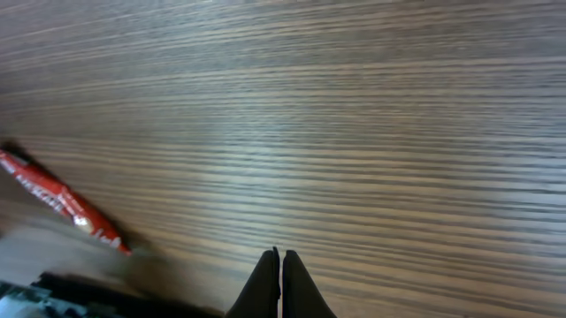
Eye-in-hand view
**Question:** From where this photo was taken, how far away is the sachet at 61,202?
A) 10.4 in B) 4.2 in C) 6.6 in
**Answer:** A

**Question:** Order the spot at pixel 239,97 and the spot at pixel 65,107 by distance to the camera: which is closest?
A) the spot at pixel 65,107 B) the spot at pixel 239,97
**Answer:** B

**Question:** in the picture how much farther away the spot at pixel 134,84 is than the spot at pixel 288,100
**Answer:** 0.9 in

